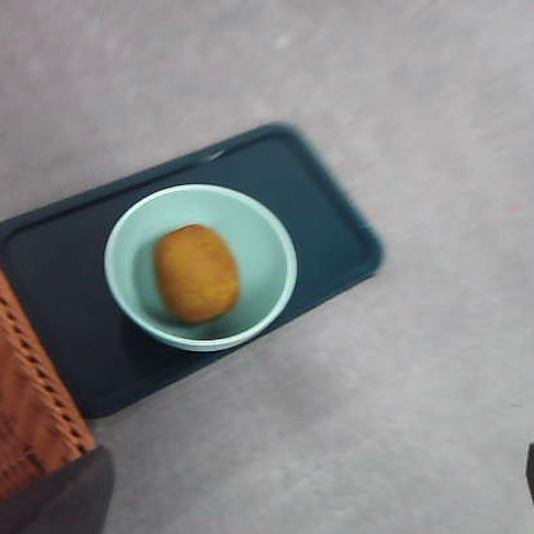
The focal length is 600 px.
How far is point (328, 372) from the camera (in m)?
0.444
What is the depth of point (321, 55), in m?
0.575
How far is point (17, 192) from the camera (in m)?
0.452
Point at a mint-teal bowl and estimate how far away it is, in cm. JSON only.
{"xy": [261, 257], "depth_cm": 43.5}
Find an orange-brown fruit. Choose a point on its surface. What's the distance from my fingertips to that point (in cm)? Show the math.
Where the fingertips would meet: pixel (328, 459), depth ≈ 12.3 cm
Orange-brown fruit: pixel (196, 274), depth ≈ 39.9 cm
Forward = object depth - fingertip depth = 39.9 - 12.3 = 27.6 cm
Right of the fingertips ≈ -8.6 cm
Down from the fingertips ≈ -5.8 cm
Distance = √(forward² + right² + down²) = √(27.6² + (-8.6)² + (-5.8)²) = 29.5 cm
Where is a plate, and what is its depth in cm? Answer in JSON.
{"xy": [313, 211], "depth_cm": 49.7}
